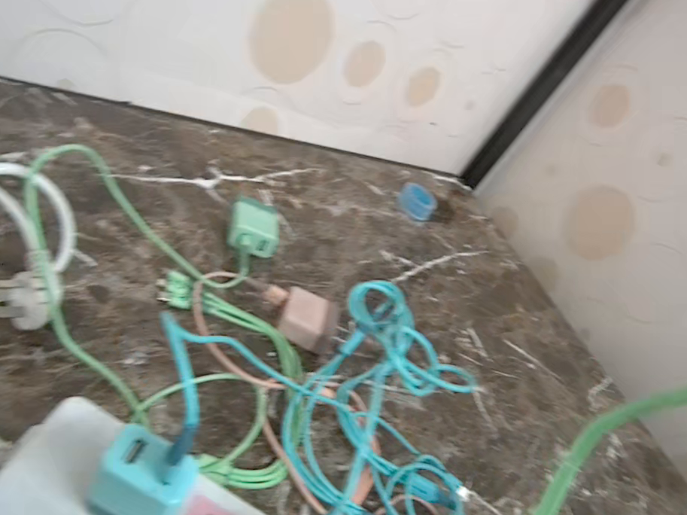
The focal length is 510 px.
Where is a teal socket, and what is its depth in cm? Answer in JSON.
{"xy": [138, 492], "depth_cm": 22.2}
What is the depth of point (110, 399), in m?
0.32
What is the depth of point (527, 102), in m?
0.81
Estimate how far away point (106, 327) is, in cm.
34.6
